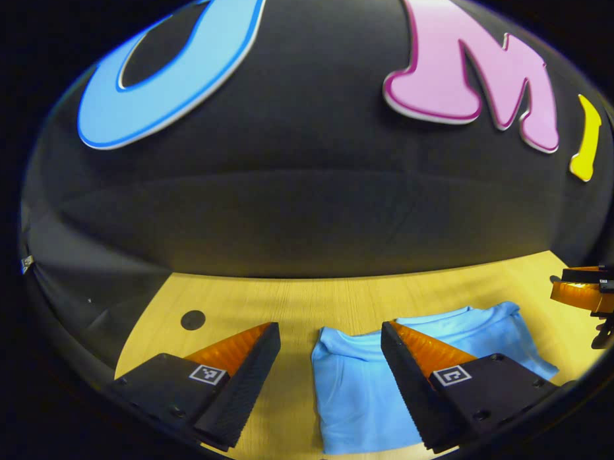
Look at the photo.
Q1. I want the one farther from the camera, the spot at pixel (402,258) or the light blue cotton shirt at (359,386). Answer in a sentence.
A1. Of the spot at pixel (402,258) and the light blue cotton shirt at (359,386), the one farther from the camera is the spot at pixel (402,258).

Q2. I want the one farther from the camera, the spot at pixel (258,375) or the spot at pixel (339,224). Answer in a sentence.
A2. Of the spot at pixel (258,375) and the spot at pixel (339,224), the one farther from the camera is the spot at pixel (339,224).

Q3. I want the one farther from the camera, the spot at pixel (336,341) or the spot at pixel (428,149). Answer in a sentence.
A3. Of the spot at pixel (336,341) and the spot at pixel (428,149), the one farther from the camera is the spot at pixel (336,341).

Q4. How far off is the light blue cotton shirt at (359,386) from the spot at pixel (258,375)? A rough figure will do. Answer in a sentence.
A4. The spot at pixel (258,375) and the light blue cotton shirt at (359,386) are 191 millimetres apart.

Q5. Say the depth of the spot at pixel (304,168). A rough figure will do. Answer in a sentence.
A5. From where the picture was taken, the spot at pixel (304,168) is about 200 millimetres away.

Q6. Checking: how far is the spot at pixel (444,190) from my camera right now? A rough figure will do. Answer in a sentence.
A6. The spot at pixel (444,190) has a depth from the camera of 211 millimetres.

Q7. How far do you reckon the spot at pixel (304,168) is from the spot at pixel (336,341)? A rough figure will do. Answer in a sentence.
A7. The spot at pixel (336,341) lies at a distance from the spot at pixel (304,168) of about 255 millimetres.

